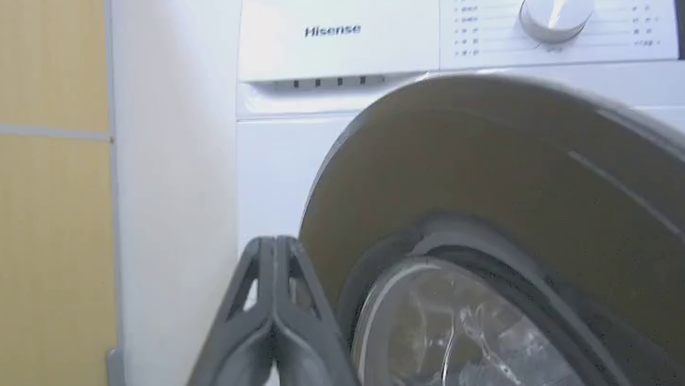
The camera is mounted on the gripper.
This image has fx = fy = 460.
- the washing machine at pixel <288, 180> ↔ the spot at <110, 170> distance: 74.3 cm
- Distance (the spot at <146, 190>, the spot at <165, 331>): 35.5 cm
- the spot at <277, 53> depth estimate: 46.6 cm
